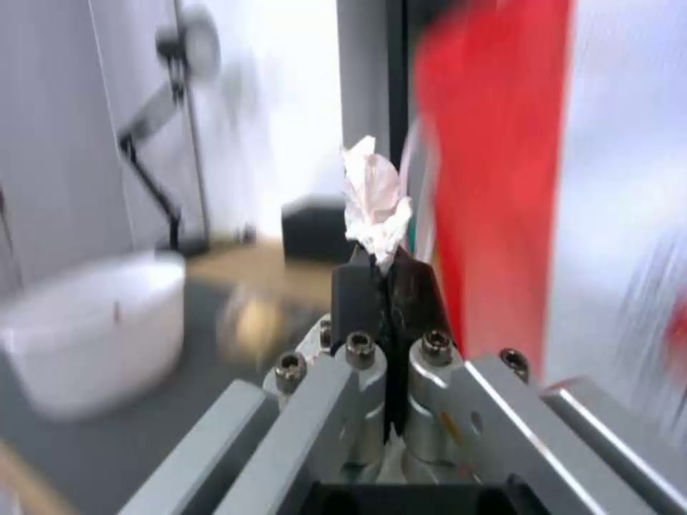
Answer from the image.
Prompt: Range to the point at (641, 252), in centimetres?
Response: 11.2 cm

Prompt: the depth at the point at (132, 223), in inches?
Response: 53.7 in

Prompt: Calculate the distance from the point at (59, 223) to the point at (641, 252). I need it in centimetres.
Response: 147.7 cm

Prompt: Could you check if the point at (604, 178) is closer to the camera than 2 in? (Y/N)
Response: N

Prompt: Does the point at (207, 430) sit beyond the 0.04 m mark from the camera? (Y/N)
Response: Y

